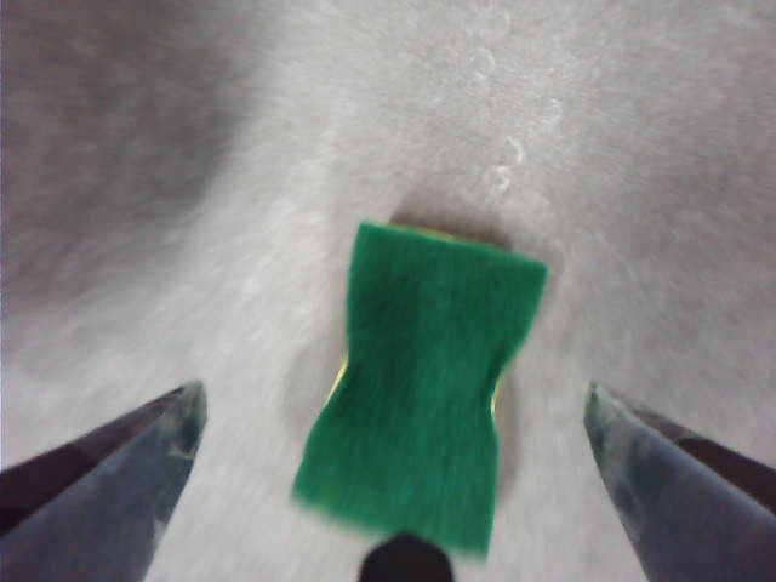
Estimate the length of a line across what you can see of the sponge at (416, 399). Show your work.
Real size ≈ 10.0 cm
Opposite edges: (386, 535), (453, 239)
Apparent size = √((453 - 386)² + (535 - 239)²) = 303 px
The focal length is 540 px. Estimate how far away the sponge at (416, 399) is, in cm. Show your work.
Depth = focal length · real size / apparent size = 540 · 10.0 / 303 = 17.8 cm
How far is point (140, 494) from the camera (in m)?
0.10
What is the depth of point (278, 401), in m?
0.21
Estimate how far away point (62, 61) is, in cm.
22.9
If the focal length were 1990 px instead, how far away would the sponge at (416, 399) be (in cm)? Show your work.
Depth = focal length · real size / apparent size = 1990 · 10.0 / 303 = 65.7 cm
